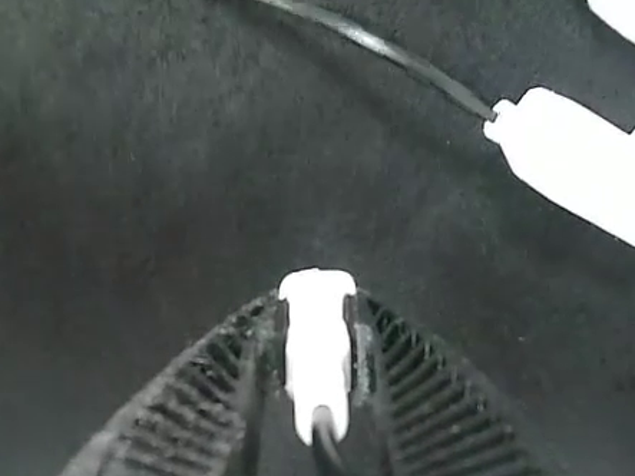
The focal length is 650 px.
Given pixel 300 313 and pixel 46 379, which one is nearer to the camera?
pixel 300 313

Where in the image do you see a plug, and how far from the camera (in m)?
(316, 370), 0.120 m

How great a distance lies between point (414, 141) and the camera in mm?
191

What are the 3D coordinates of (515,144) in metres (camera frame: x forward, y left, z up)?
(0.171, -0.053, 0.025)

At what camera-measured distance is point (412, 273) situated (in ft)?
0.64

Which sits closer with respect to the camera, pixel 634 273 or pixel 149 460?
pixel 149 460

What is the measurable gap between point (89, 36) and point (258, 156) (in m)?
0.06

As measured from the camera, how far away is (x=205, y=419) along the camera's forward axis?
9.7 centimetres

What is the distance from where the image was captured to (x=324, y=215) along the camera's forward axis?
0.631ft

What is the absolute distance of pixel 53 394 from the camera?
19.7 centimetres

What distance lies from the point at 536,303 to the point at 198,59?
12.3 cm

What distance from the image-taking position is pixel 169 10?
0.19m

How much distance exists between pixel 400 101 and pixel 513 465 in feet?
0.41

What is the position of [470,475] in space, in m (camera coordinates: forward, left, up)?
(0.086, -0.020, -0.031)

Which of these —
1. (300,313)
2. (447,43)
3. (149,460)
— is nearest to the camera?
(149,460)

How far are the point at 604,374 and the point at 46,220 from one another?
17.2 centimetres

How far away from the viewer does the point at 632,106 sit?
0.19m

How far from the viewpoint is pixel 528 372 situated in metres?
0.20
